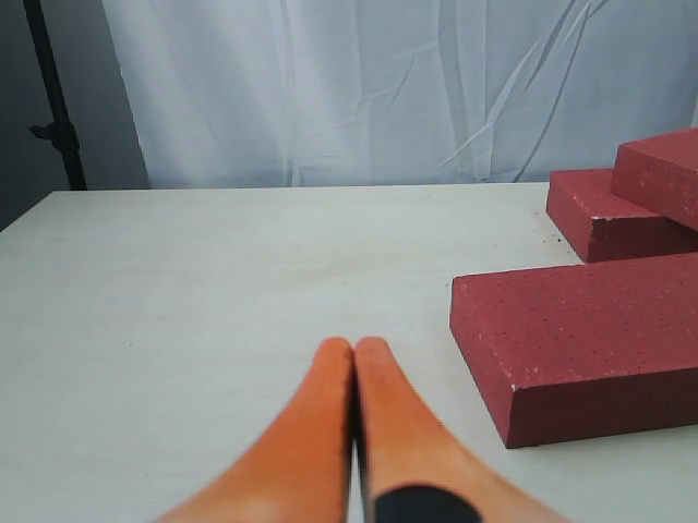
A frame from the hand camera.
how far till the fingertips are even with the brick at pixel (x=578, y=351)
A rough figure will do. 18cm.
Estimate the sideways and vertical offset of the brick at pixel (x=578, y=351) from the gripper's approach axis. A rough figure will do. Aligning the claw with the brick at pixel (x=578, y=351) in the gripper's frame takes 14cm to the right and 11cm down.
